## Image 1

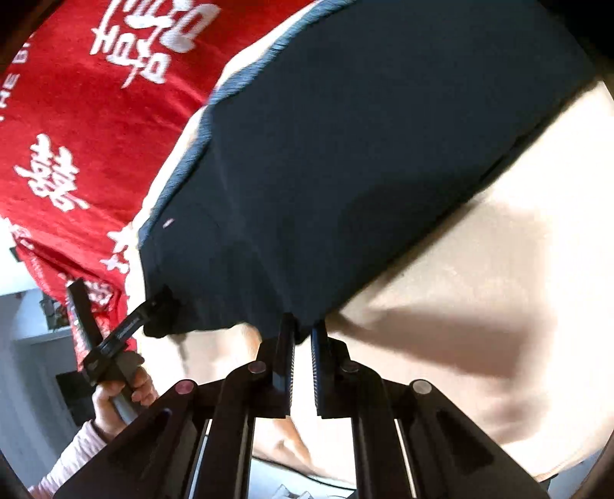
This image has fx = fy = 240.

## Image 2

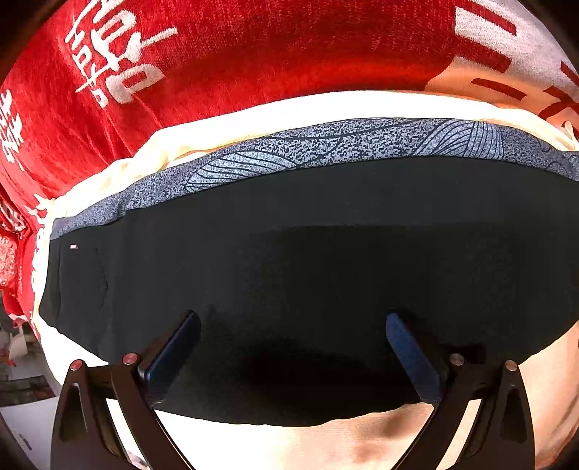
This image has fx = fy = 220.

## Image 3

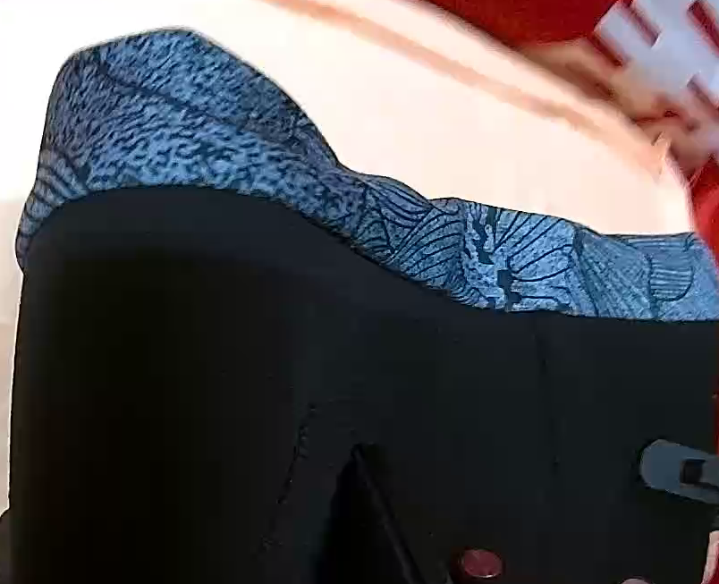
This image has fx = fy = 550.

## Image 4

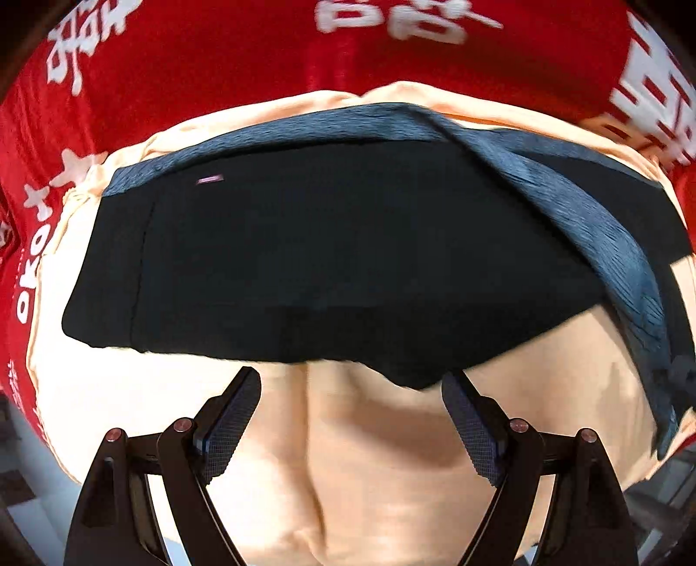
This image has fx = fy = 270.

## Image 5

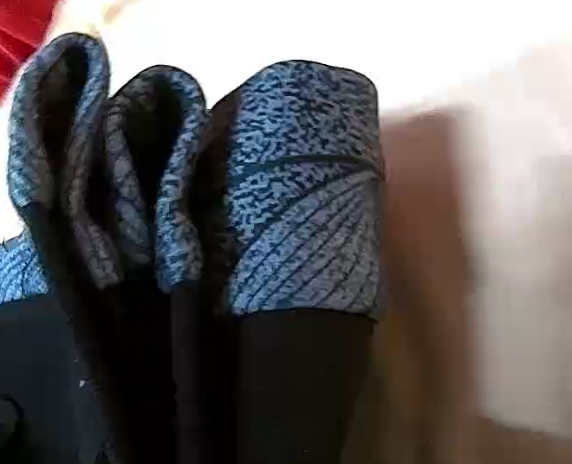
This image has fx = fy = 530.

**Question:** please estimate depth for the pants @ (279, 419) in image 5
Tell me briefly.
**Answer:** 7.9 cm, roughly.

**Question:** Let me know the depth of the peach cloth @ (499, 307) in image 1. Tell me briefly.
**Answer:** It's roughly 8.9 cm from the lens.

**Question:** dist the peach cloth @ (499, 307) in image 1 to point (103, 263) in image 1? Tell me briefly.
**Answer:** roughly 82.7 cm

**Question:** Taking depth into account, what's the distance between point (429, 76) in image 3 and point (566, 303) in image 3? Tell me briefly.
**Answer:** I get 18.4 cm.

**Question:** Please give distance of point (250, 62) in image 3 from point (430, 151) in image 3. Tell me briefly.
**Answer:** It's about 10.9 cm.

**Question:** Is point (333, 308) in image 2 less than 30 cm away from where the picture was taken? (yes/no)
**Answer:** yes

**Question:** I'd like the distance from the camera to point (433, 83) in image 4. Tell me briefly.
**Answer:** I'd estimate 19.4 cm.

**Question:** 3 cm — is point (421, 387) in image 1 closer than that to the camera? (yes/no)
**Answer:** no

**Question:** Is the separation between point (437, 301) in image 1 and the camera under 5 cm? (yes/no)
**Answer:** no

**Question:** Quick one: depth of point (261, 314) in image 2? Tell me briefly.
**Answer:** That's 16.9 cm.

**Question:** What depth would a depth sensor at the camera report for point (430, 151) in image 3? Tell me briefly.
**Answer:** About 29.9 cm.

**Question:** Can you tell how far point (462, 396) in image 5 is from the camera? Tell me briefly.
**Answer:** Its depth is about 14.8 cm.

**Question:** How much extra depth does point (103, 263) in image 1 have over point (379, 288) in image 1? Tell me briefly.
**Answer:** Around 39.3 cm deeper.

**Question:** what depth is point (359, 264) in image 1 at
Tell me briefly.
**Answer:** Point (359, 264) in image 1 sits about 12.7 cm away.

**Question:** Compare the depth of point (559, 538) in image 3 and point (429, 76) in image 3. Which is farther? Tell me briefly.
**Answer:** point (429, 76) in image 3

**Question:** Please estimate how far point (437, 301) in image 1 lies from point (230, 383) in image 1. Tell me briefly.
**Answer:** The distance is about 10.8 cm.

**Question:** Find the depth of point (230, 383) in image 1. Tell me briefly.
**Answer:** Close to 6.8 cm.

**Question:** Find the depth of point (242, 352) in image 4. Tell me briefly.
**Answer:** Maybe 17.3 cm.

